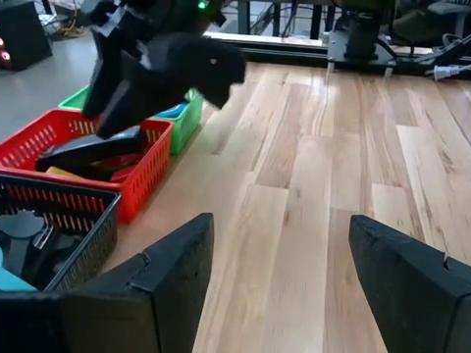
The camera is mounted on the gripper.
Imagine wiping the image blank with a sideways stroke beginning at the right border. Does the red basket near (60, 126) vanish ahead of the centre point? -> no
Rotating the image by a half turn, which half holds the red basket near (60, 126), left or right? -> right
